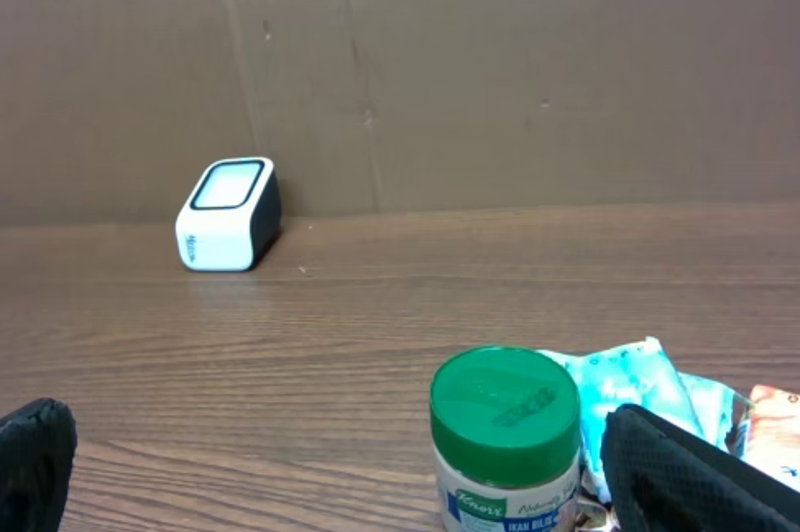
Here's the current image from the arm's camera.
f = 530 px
Is the green lid more than 4 inches in width? True or false?
=> false
